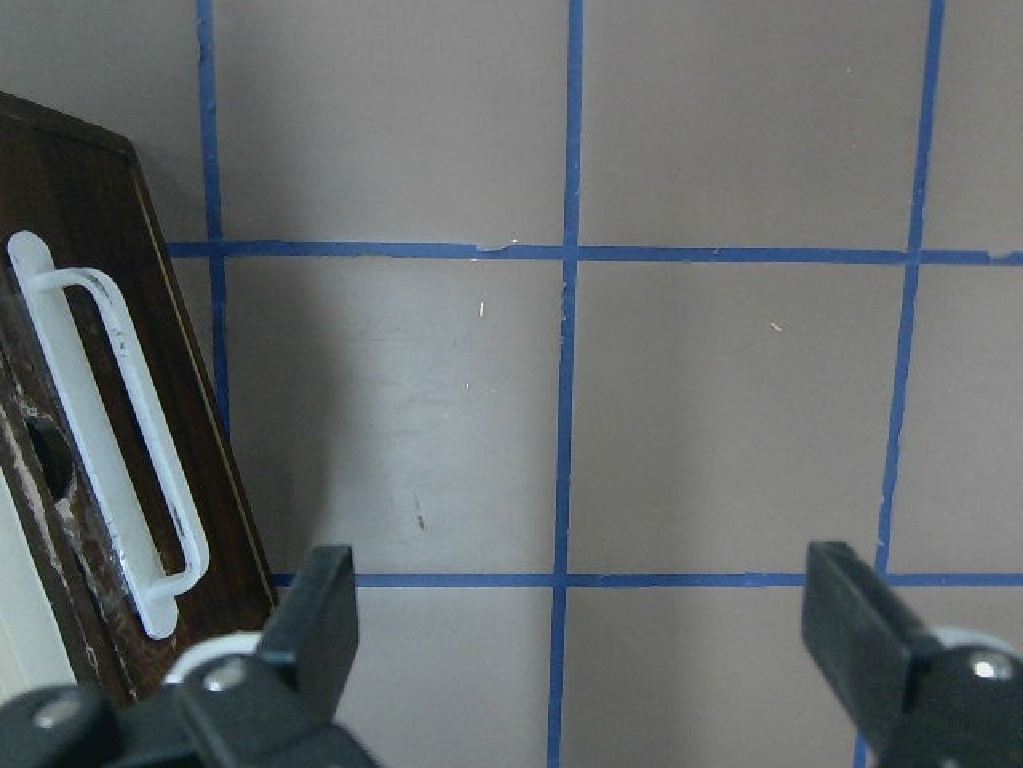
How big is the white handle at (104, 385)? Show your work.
Actual span ≈ 16.1 cm
Endpoints: (63, 269), (180, 594)
Span in the image = √((180 - 63)² + (594 - 269)²) = 345 px
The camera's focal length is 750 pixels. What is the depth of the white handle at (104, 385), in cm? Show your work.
Distance = focal length × actual span / span in the image = 750 × 16.1 / 345 = 35.0 cm
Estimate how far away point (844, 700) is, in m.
0.128
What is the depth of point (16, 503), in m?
0.301
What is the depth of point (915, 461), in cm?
53.7
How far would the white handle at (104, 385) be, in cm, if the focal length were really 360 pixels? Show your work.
Distance = focal length × actual span / span in the image = 360 × 16.1 / 345 = 16.8 cm
